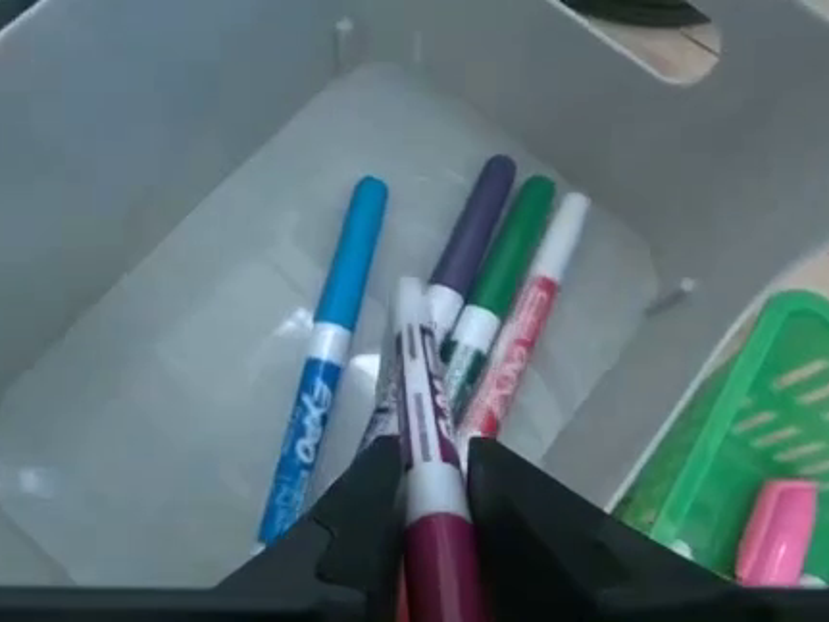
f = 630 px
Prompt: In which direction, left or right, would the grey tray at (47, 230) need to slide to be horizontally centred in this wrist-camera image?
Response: Right.

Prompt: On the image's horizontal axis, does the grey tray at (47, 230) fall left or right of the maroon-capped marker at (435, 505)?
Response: Left.

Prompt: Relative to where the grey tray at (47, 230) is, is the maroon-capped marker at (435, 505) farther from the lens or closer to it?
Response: Closer.

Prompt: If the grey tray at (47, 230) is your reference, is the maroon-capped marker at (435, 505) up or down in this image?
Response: Down.

